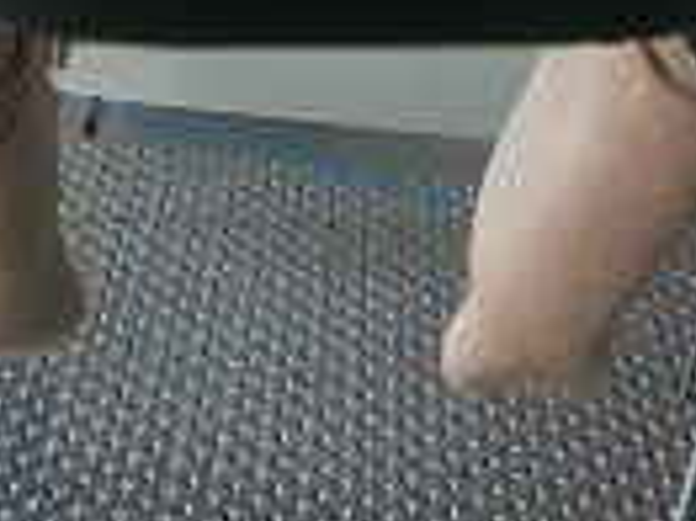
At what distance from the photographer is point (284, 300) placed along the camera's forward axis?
2.864 feet

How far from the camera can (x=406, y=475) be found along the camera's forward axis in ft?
2.51

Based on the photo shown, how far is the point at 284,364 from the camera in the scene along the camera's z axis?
827 mm

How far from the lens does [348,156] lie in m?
1.02

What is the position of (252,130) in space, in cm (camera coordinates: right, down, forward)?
(-6.1, -8.4, 103.1)

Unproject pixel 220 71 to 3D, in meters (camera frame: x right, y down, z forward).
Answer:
(-0.102, -0.152, 1.288)

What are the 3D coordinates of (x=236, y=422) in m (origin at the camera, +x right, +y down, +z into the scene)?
(-0.054, 0.078, 0.781)

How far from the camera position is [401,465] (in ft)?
2.53

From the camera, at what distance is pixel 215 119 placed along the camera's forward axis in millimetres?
1039

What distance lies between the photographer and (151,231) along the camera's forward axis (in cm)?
91.6

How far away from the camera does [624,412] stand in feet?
2.72

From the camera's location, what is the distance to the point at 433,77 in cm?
146.9
